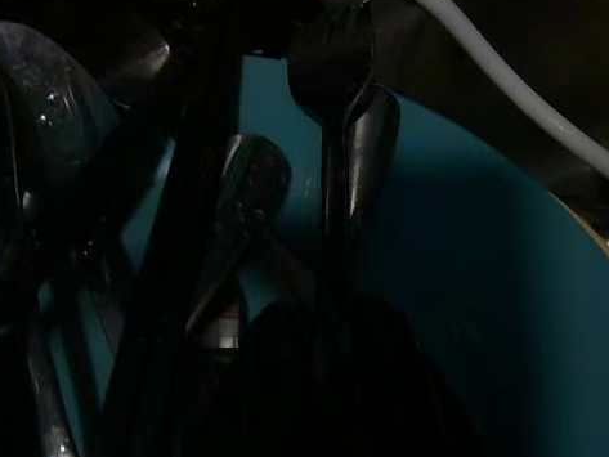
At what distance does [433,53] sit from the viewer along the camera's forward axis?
26.5 cm

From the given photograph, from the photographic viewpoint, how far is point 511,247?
0.390ft

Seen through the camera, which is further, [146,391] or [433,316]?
[433,316]

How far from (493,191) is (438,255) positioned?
0.020 metres

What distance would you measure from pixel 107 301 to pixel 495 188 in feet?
0.302

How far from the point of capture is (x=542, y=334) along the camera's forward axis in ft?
0.364

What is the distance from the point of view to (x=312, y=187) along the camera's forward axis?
0.396ft

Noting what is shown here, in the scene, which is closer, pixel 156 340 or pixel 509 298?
pixel 156 340

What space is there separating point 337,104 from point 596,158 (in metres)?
0.199

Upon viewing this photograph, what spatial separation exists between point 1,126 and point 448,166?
103 millimetres

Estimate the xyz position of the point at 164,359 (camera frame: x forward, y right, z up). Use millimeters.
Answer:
(90, -25, -23)

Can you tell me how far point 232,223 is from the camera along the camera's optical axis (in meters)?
0.114

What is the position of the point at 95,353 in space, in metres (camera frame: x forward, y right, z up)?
(0.110, -0.046, -0.027)

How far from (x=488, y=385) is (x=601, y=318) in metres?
0.027

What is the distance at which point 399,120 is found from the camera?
0.402ft

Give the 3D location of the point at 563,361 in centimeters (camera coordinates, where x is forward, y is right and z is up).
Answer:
(10.8, 5.3, -2.7)

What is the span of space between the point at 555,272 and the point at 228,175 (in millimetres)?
75

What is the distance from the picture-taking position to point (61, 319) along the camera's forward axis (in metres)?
0.110

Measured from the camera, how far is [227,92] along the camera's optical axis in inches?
4.85

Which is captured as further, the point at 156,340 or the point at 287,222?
the point at 287,222

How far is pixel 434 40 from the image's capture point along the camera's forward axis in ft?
0.852
